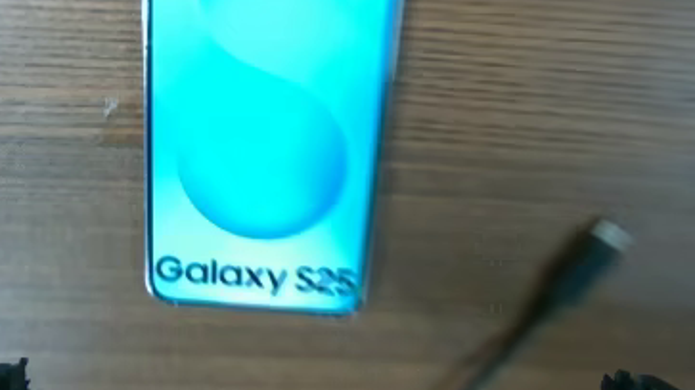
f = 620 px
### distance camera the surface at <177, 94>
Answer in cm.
Looks like 18.3 centimeters.

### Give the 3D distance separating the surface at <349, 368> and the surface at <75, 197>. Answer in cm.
Estimated: 11.2 centimeters.

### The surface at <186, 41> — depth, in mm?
Around 178 millimeters.

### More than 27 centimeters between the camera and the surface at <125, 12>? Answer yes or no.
No

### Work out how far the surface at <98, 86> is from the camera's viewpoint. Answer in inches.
It's about 7.4 inches away.

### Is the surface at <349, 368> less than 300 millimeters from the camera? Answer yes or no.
Yes

